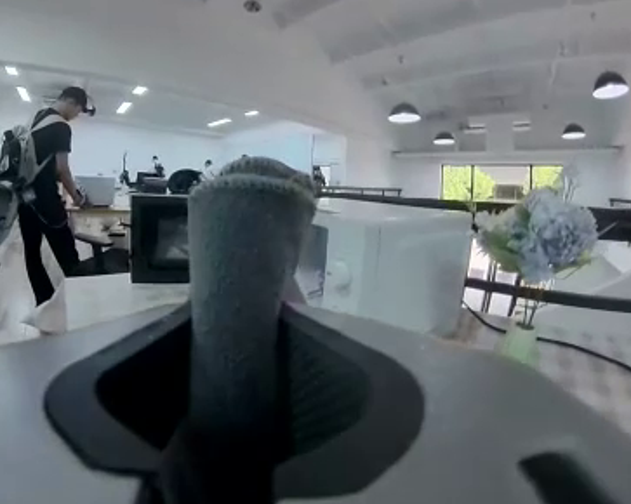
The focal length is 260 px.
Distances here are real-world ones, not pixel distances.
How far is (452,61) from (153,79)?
16.918ft

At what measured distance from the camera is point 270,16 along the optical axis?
9.558 feet

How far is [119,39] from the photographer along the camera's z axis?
1646mm

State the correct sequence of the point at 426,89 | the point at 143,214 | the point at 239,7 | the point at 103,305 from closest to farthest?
1. the point at 103,305
2. the point at 143,214
3. the point at 239,7
4. the point at 426,89

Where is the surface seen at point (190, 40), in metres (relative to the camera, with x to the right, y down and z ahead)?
(-1.451, -2.639, 2.299)

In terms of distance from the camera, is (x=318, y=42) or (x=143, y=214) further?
(x=318, y=42)

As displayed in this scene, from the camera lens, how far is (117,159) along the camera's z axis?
4648 millimetres

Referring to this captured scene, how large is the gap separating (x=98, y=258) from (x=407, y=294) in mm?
1531

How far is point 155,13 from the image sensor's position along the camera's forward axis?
1.802 metres

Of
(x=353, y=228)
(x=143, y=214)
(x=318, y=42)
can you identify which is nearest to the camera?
(x=353, y=228)

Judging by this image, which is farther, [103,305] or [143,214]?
[143,214]

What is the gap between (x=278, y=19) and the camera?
9.856 feet

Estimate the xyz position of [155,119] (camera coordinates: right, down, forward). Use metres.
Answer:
(-3.795, -3.134, 4.913)

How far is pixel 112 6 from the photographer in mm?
1398

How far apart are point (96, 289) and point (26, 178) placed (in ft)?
3.986

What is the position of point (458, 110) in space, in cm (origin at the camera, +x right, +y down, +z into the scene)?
(367.2, -311.5, 573.8)

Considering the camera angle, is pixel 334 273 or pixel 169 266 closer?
pixel 334 273

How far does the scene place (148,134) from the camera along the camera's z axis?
5030 millimetres

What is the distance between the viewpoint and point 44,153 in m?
0.907

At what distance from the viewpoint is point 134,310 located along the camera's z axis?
48.8cm

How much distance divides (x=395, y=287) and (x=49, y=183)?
185.1 cm

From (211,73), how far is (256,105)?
2.884ft

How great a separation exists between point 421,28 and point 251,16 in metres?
2.721
